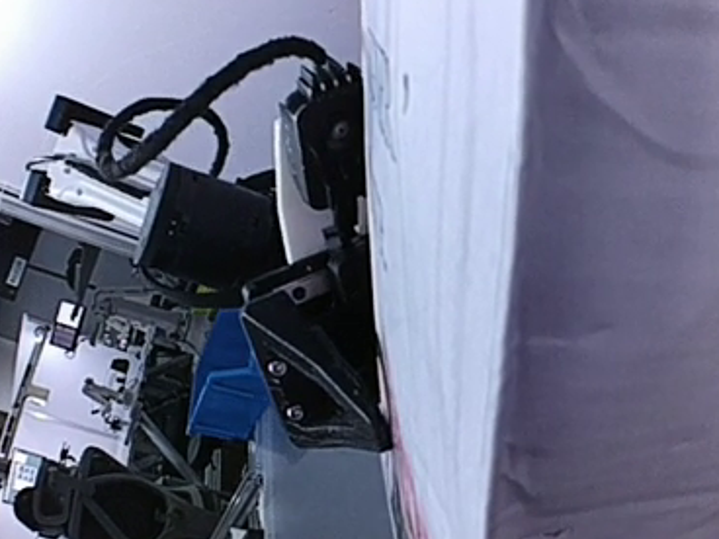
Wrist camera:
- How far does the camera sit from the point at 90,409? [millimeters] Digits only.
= 3722
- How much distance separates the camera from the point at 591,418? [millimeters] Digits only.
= 68
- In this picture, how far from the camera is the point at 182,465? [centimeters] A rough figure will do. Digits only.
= 341
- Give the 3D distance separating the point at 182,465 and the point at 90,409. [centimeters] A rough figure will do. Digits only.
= 76
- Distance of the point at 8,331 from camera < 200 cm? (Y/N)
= N
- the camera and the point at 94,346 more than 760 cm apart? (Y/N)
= N
